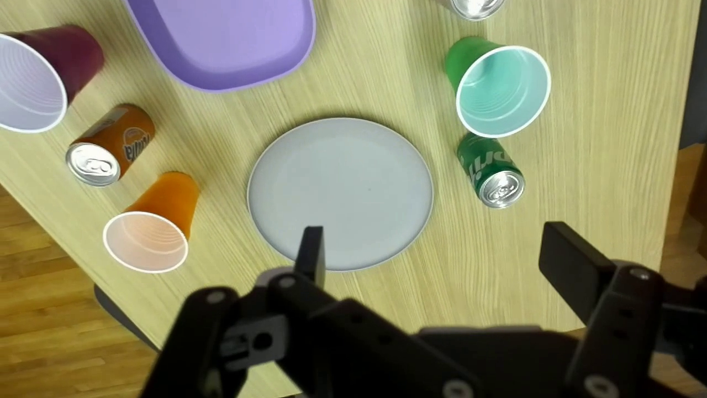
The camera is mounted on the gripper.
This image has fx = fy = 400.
The estimated width of the Sprite can is 5.4 cm.
From the viewpoint of this photo, the orange cup is 47.2 cm away.
The plate appears at a camera distance of 57.7 cm.
